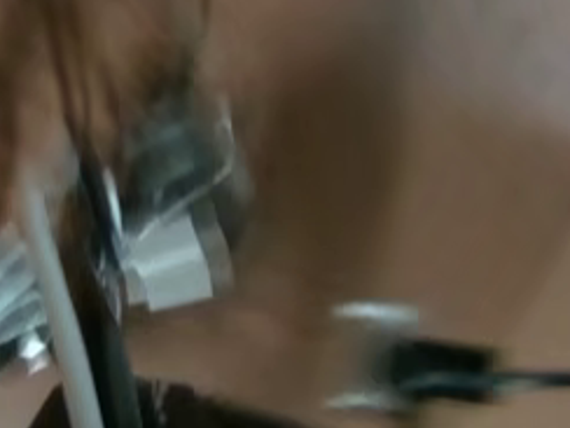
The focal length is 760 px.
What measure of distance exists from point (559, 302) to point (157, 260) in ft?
2.467

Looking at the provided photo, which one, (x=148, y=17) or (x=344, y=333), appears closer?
(x=148, y=17)

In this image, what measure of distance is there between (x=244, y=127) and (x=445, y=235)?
33.3 cm

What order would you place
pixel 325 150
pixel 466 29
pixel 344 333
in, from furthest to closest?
pixel 344 333 > pixel 466 29 > pixel 325 150

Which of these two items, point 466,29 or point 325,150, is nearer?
point 325,150

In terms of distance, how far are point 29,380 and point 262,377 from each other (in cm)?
20.7

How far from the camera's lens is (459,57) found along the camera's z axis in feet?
1.681

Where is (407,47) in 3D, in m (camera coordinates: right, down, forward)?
(0.067, -0.095, 0.450)

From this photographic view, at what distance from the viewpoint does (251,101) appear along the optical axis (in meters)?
0.348

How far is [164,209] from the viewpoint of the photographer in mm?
317

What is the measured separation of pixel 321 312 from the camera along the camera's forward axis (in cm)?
51.8

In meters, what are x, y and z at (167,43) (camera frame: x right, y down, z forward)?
(-0.045, -0.065, 0.285)

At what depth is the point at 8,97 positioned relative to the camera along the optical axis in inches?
9.22

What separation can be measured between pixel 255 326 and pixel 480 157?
10.57 inches

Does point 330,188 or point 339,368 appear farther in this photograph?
point 339,368

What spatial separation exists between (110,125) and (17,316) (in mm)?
78

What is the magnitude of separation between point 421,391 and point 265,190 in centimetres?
14.2

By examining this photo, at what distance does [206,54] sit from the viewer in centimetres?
30.8

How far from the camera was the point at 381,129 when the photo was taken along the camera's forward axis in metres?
0.469

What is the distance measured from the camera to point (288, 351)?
0.506 metres

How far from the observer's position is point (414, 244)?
0.602 metres

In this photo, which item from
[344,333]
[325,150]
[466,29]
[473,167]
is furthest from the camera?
[473,167]

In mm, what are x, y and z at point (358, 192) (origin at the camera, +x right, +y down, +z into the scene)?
(42, -13, 483)
